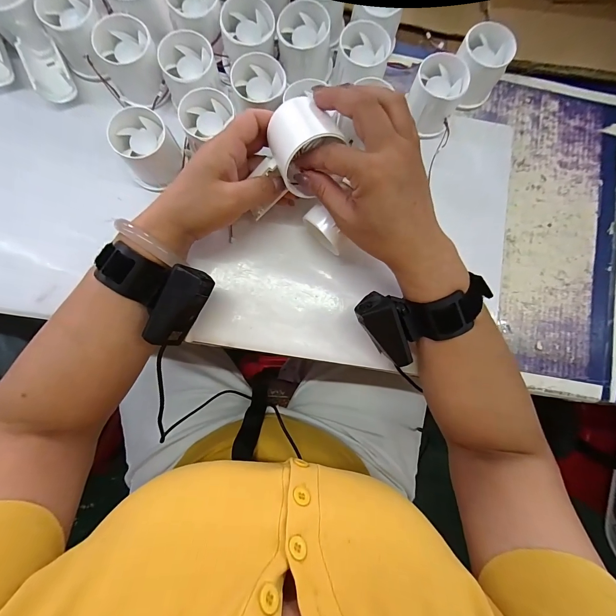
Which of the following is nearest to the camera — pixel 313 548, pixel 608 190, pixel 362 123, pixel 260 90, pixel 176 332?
pixel 313 548

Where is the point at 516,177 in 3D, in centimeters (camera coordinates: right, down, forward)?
(23.3, -14.6, 34.0)

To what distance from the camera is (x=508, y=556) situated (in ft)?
0.665

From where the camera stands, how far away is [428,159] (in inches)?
12.87

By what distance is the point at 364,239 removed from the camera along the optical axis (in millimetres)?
231

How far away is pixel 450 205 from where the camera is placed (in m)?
0.329

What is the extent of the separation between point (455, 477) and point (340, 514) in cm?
14.0

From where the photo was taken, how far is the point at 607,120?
354mm

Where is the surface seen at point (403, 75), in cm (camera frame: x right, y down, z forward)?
(11.0, -26.7, 34.9)

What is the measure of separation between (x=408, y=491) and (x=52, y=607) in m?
0.421

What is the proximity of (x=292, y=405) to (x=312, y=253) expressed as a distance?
28.1cm

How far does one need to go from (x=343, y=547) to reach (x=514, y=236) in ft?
1.118

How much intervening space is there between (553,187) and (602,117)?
0.113 m

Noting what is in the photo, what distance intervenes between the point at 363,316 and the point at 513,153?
27.5cm

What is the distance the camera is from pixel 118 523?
194mm

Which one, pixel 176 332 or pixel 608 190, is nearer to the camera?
pixel 176 332

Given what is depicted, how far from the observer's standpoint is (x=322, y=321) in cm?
31.3

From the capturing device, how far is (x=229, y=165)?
243 mm

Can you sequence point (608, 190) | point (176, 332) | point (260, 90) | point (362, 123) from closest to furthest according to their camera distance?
point (362, 123)
point (176, 332)
point (260, 90)
point (608, 190)

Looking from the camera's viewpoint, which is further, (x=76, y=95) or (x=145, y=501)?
(x=76, y=95)

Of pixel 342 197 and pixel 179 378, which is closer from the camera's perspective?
pixel 342 197

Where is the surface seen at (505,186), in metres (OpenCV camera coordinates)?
(0.220, -0.136, 0.338)

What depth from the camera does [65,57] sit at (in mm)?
303
